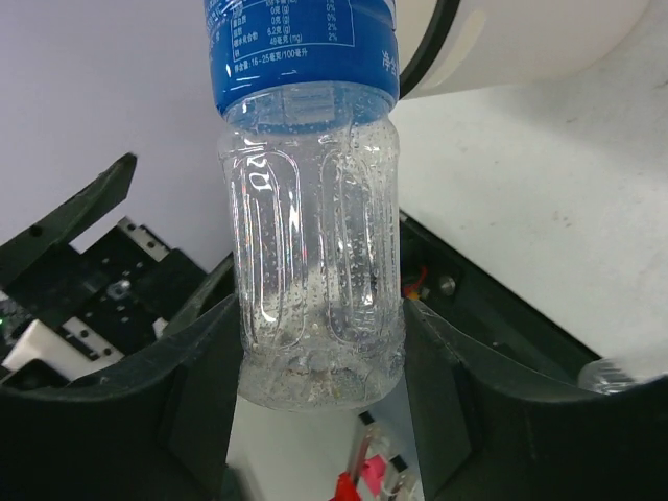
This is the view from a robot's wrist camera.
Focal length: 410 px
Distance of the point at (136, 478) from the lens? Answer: 2.6 inches
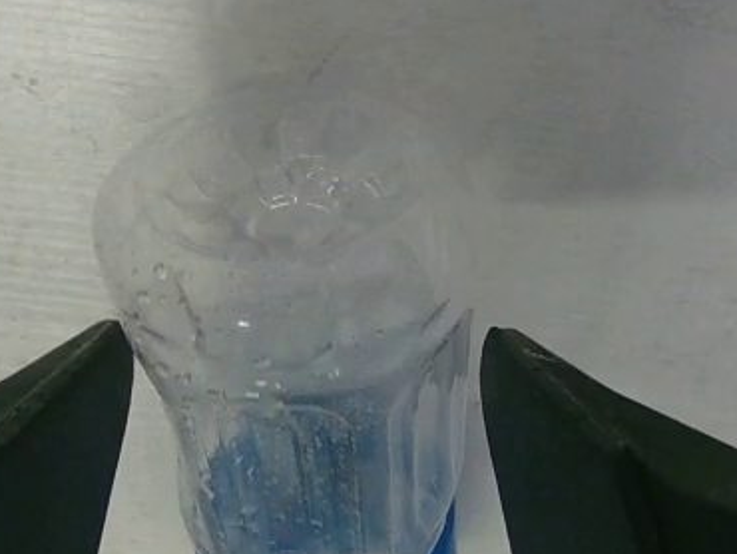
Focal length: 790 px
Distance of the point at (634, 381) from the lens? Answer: 8.3 inches
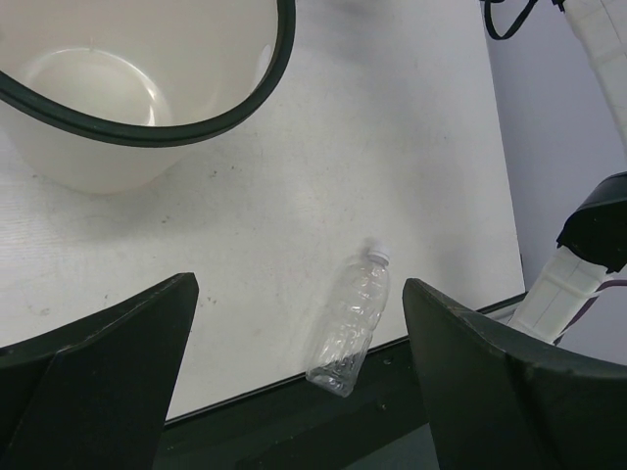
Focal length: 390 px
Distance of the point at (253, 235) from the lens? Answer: 19.0 inches
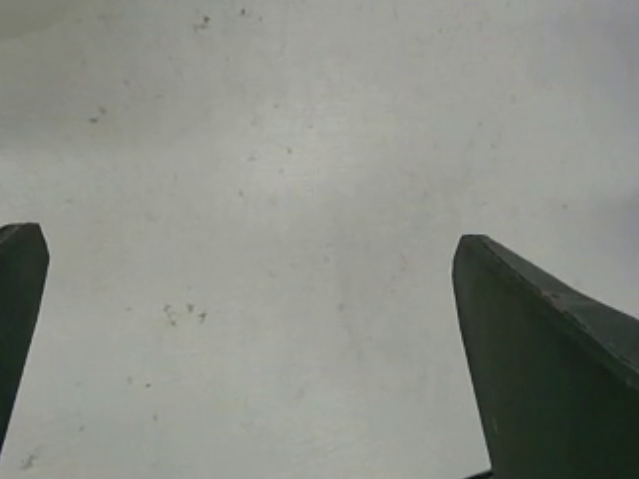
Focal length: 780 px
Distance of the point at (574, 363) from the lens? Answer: 3.7 inches
